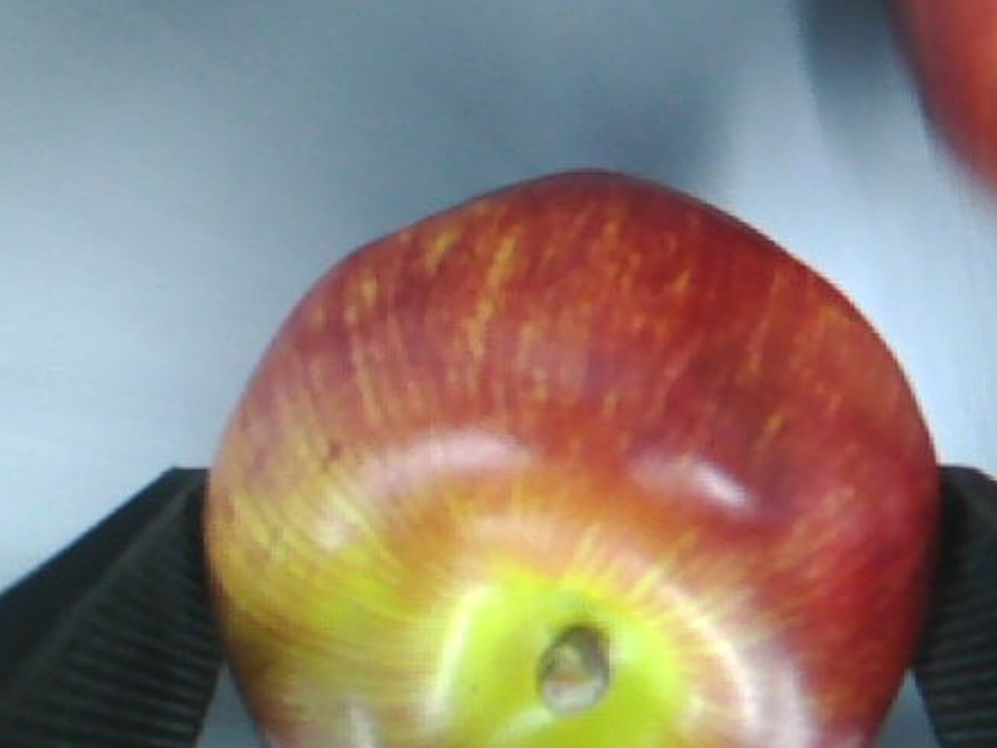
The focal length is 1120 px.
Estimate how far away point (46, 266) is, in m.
0.221
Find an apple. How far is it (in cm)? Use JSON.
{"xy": [569, 499], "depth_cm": 9.3}
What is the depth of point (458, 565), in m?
0.095
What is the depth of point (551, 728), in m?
0.097
